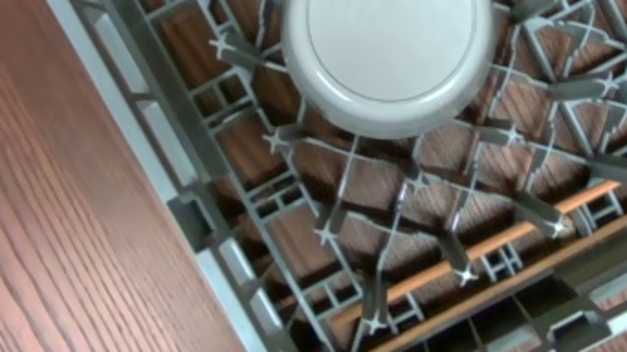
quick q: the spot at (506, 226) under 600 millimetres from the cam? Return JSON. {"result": true}
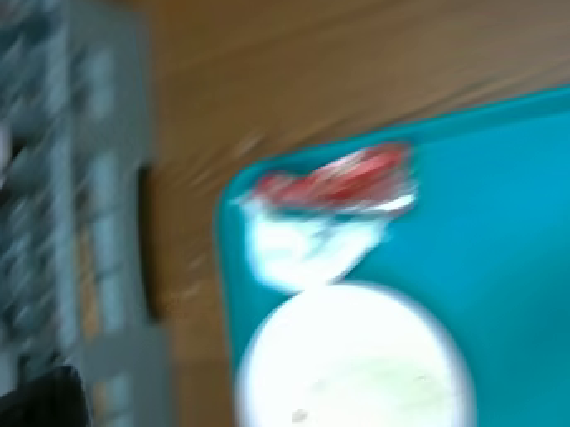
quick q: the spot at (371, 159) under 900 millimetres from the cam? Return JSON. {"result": true}
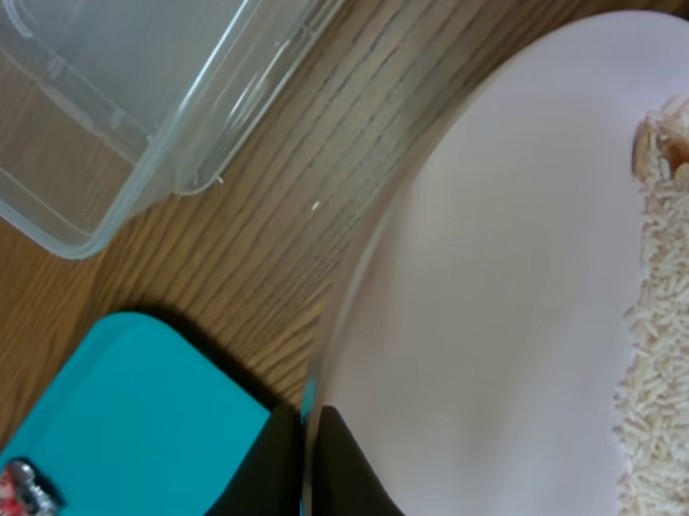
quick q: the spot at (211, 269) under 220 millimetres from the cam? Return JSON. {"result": false}
